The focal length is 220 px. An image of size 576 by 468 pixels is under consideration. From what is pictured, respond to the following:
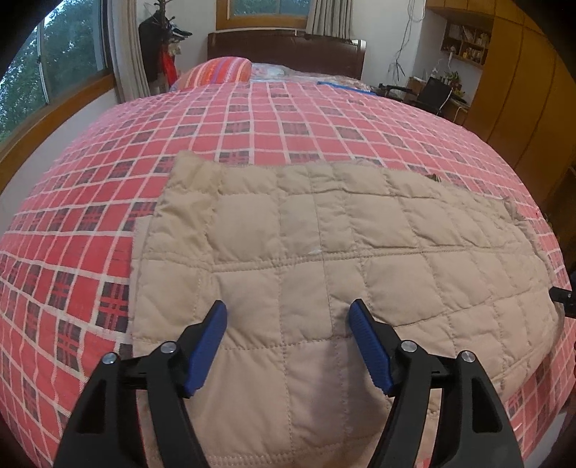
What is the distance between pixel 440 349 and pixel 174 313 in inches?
6.34

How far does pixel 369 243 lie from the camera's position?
147 millimetres

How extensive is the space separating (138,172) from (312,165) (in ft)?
0.782

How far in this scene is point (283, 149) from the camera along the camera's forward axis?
0.279m

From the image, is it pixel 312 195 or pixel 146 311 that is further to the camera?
pixel 312 195

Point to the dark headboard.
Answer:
(288, 49)

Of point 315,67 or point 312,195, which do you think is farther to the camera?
point 315,67

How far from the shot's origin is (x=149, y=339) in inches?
3.57

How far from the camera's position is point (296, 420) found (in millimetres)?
86

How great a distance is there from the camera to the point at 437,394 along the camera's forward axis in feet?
0.278

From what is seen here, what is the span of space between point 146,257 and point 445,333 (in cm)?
19.8

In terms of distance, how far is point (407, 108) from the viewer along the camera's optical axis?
51.8 cm

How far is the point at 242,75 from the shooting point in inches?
42.16

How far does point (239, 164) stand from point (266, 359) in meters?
0.223

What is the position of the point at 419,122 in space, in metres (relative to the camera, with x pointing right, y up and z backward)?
(0.356, 0.330, -0.447)

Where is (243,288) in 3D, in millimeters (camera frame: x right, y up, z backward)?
(-26, -26, -129)

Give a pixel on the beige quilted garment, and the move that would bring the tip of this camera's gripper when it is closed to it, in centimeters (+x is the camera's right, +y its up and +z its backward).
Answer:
(324, 252), offset (2.4, 3.0, -1.2)

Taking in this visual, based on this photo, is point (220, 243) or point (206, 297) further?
point (220, 243)

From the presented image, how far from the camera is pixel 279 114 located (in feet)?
1.167
